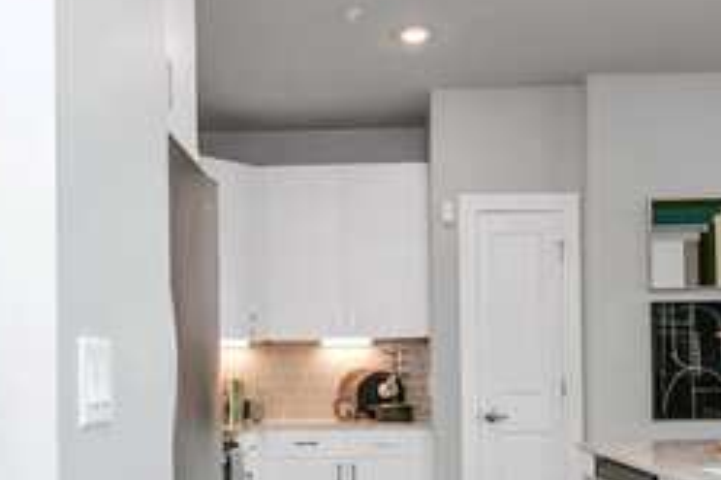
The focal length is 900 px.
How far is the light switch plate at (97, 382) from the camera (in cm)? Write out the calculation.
Edge pixels: (95, 336), (95, 426)
Actual size: about 11.8 cm
Apparent size = 426 - 336 = 90 px
Depth = focal length * actual size / apparent size = 900 * 11.8 / 90 = 118.0 cm
